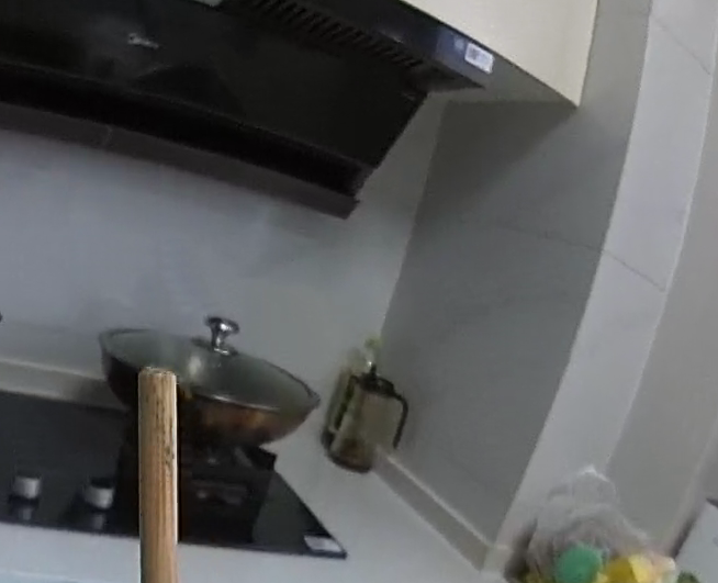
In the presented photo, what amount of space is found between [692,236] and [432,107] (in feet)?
1.866

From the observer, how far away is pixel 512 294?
1.102 meters

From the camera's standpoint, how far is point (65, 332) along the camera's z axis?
42.83 inches

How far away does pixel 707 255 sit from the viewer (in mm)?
1005

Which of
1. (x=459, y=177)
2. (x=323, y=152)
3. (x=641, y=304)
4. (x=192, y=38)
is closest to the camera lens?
(x=192, y=38)

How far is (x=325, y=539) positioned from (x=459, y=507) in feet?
0.939

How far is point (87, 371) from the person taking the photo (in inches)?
44.06

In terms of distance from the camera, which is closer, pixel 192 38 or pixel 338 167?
pixel 192 38

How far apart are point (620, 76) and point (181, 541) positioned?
93.2cm

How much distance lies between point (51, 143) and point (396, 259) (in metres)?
0.693

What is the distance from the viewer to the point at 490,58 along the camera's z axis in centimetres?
95.6

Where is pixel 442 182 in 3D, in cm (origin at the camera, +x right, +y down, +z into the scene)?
(17.2, -21.6, 133.0)

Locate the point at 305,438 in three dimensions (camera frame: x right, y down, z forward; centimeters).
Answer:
(-10.3, 28.8, 131.1)

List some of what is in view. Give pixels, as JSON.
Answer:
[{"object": "wooden chopstick", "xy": [158, 561]}]

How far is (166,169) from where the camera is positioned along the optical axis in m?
1.126

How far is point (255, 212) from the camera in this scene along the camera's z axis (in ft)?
3.995

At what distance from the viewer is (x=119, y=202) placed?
43.18 inches

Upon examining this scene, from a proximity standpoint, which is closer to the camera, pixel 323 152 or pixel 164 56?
pixel 164 56
